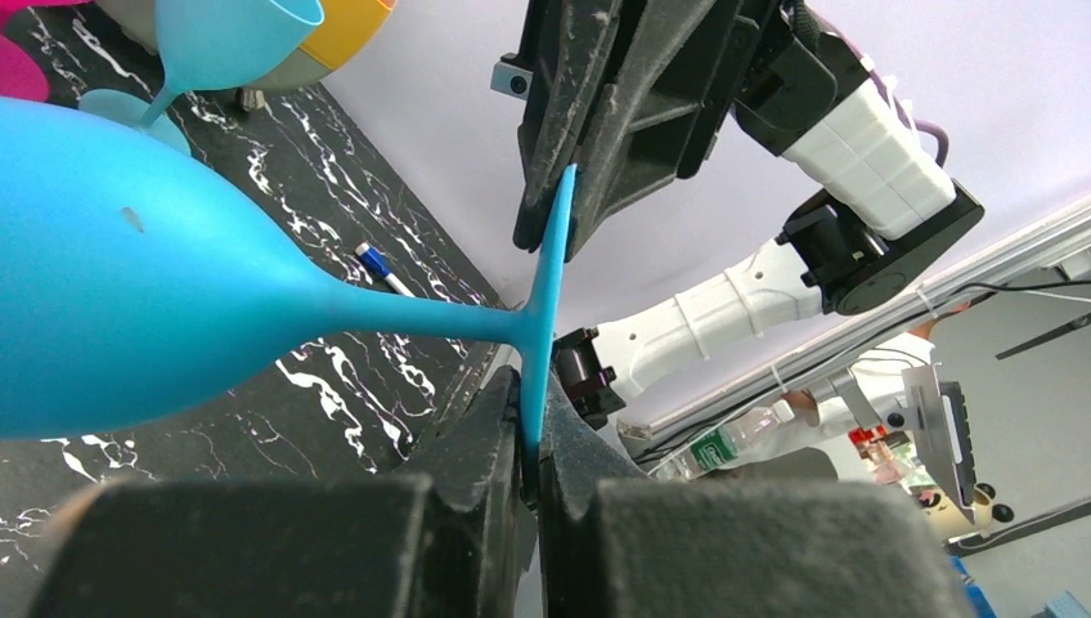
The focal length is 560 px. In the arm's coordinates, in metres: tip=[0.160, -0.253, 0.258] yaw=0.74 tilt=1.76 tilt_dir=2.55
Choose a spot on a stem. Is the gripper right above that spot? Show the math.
Stem: pixel (169, 95)
Spot straight below the gripper: below the image
Offset right in the image ≈ -0.178 m
Offset up in the image ≈ 0.301 m
Image right, in the arm's axes = (cos(yaw), sin(yaw)) = (cos(0.74), sin(0.74)) = (0.738, 0.674)
Image up, in the arm's axes = (-sin(yaw), cos(yaw)) = (-0.674, 0.738)
Move = offset right × image right + offset up × image up = -0.178 × (0.738, 0.674) + 0.301 × (-0.674, 0.738) = (-0.334, 0.102) m
Target = tip + move = (0.160, -0.253) + (-0.334, 0.102) = (-0.174, -0.151) m
Length of the move = √((-0.334)² + 0.102²) = 0.349 m
Lined up (within 0.02 m)? 0.349 ≥ 0.02, so no
